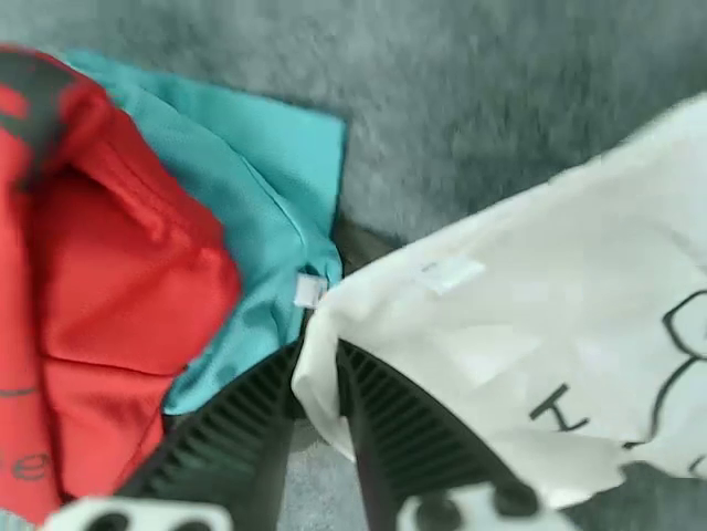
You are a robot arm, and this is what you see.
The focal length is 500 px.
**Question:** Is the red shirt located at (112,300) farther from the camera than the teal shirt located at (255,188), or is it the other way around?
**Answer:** It would be the teal shirt.

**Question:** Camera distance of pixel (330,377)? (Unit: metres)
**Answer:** Maybe 0.123 metres.

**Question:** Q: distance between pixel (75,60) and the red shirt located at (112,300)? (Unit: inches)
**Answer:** Just about 5.2 inches.

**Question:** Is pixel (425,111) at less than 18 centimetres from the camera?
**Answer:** No.

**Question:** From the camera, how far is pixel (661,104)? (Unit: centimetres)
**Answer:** Roughly 21.7 centimetres.

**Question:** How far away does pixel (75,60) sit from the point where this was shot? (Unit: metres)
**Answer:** 0.227 metres from the camera.

